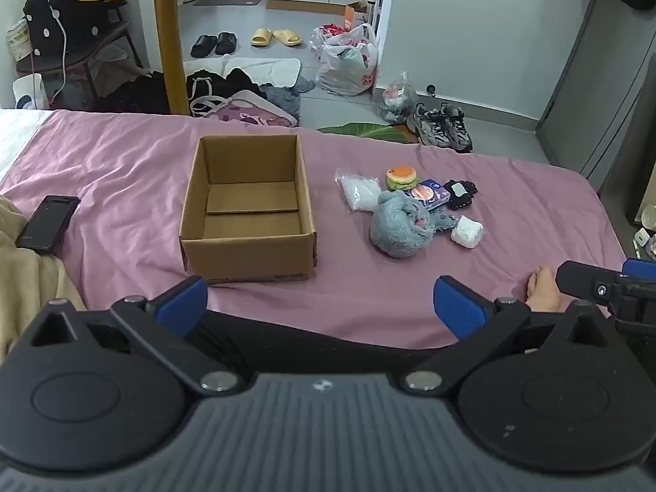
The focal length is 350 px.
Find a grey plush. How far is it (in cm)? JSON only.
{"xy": [401, 228], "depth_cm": 42.6}
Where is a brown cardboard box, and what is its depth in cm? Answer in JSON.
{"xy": [248, 226], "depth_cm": 47.1}
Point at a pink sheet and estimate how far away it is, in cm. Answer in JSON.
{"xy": [125, 165], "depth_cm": 53.5}
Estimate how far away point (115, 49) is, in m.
1.267
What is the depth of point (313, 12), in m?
2.268
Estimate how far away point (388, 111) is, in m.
1.380
